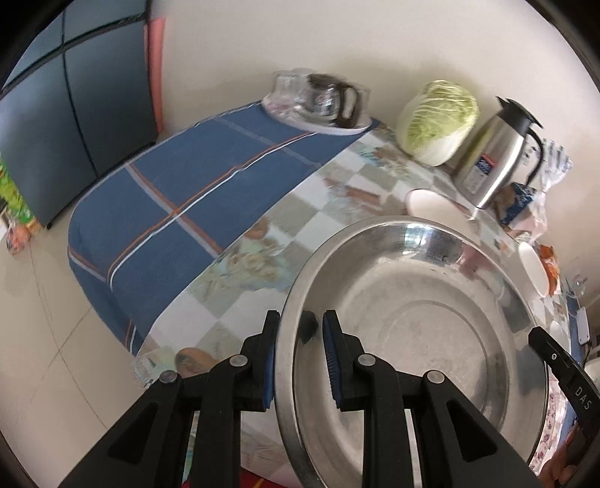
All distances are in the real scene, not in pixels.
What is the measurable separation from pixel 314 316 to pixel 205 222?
0.650ft

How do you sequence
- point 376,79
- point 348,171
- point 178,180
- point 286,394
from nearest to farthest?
1. point 286,394
2. point 178,180
3. point 348,171
4. point 376,79

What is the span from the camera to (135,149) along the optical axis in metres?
0.957

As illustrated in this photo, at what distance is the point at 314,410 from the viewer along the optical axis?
10.0 cm

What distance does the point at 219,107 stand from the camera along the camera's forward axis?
803mm

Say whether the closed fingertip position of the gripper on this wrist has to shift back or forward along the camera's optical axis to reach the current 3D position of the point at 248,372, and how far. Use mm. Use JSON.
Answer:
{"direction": "back", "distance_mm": 58}

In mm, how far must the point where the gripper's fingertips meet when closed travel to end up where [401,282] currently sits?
84

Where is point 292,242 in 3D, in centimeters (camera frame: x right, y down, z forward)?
(-0.8, -1.7, 26.2)

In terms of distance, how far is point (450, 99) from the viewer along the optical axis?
0.288m

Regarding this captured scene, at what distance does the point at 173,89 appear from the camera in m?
0.846

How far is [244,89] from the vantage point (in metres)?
0.686

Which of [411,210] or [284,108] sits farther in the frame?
[284,108]

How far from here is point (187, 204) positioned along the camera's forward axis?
0.887 feet

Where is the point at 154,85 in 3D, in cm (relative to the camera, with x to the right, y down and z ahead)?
(-80.2, -95.4, 81.1)

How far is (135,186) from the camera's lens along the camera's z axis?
0.277 metres

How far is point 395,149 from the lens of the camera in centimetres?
45.1

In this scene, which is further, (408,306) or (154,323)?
(154,323)

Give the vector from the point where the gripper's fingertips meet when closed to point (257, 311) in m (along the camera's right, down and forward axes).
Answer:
(-0.039, 0.016, 0.082)

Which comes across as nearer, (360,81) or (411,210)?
(411,210)

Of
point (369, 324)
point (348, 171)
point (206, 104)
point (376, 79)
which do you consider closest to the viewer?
point (369, 324)

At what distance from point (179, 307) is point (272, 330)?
147 millimetres

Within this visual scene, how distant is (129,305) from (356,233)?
8.96 inches

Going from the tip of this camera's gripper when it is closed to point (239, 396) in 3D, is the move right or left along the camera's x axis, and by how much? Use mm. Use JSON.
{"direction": "left", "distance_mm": 19}

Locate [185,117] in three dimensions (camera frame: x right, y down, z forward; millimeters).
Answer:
(-602, -748, 948)

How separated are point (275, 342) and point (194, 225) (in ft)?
0.695

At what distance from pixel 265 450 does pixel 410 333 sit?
0.155 m

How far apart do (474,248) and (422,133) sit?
32.9 centimetres
